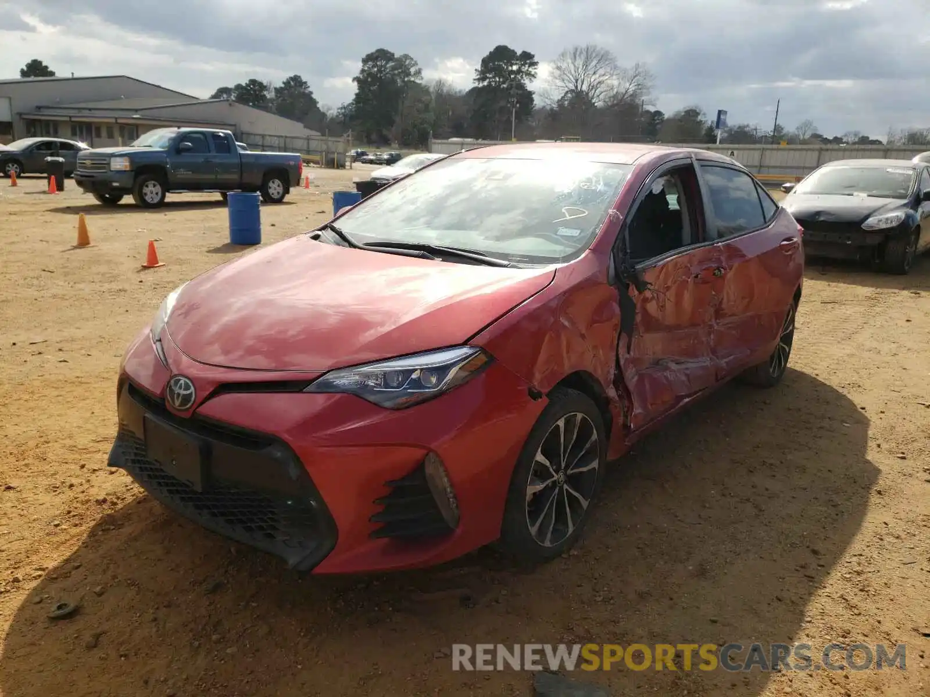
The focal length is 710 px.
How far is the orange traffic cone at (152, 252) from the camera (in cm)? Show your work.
Opposite edges: (151, 239), (151, 268)
Real span: about 38.4 cm
Span in pixels = 268 - 239 = 29 px
Depth = focal length * real span / span in pixels = 710 * 38.4 / 29 = 940.1 cm
